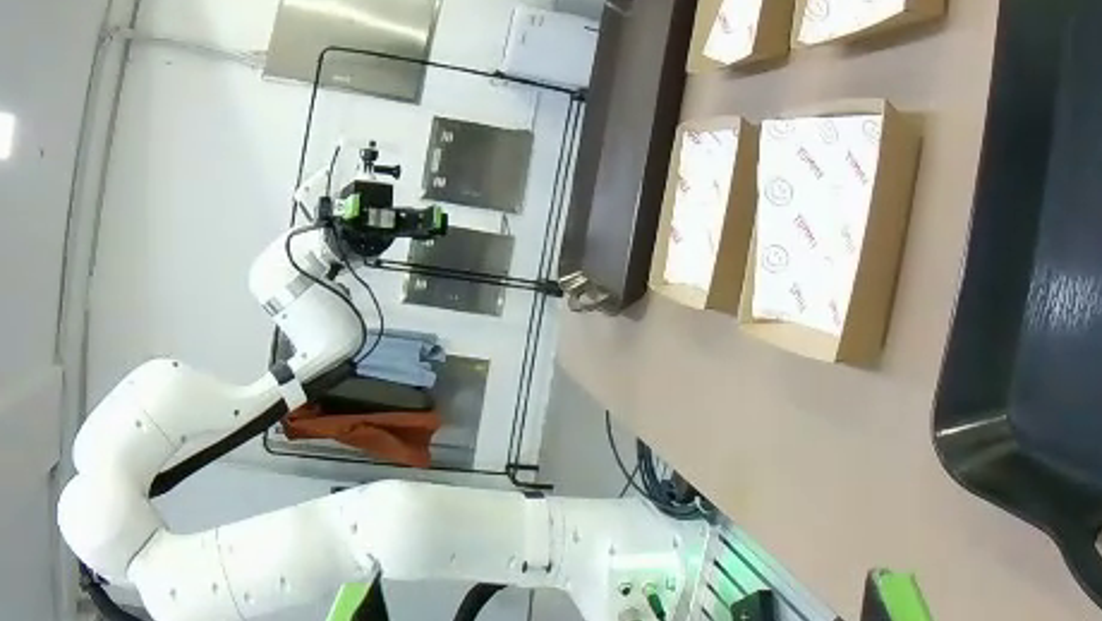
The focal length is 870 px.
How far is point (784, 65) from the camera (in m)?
0.608
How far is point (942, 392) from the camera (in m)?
0.362
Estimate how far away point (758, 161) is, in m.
0.605
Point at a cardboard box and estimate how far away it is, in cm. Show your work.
Location: (839, 164)
Edge pixels: (814, 357), (843, 104)
Apparent span = √((843 − 814)² + (357 − 104)²) = 255 px
Physical span ≈ 14.9 cm
Distance = focal length × physical span ÷ apparent span = 870 × 14.9 ÷ 255 = 50.8 cm
